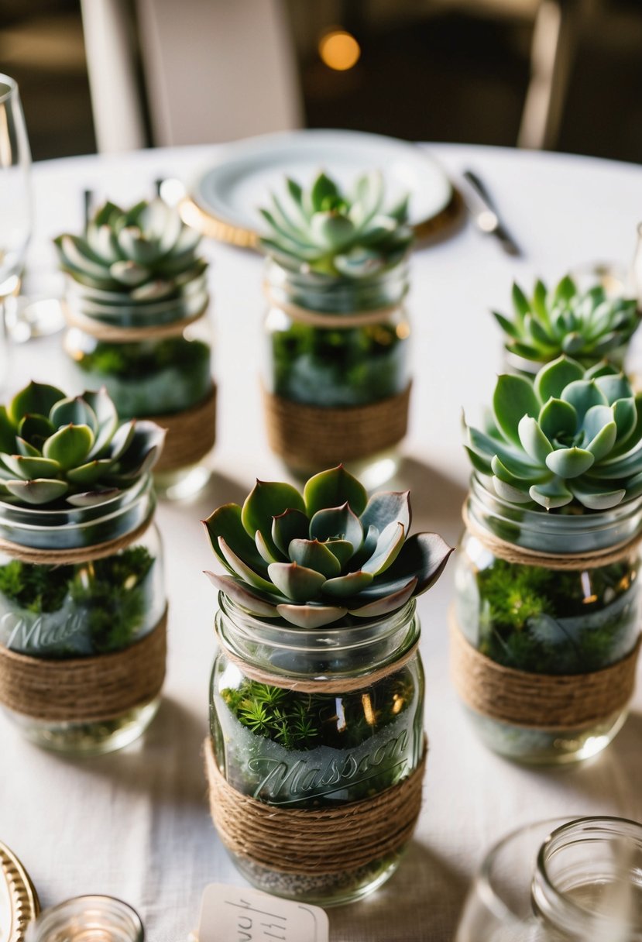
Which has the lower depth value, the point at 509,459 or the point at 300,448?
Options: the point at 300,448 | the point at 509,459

the point at 509,459

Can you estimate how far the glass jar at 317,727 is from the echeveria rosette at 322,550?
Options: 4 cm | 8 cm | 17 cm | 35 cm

8 cm

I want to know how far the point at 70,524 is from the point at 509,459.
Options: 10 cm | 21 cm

21 cm

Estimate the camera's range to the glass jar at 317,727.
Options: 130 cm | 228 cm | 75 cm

75 cm

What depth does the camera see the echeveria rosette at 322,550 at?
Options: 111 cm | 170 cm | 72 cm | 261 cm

72 cm

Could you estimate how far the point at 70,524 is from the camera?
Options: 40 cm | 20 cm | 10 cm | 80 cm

80 cm

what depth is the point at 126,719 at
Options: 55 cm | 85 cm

85 cm

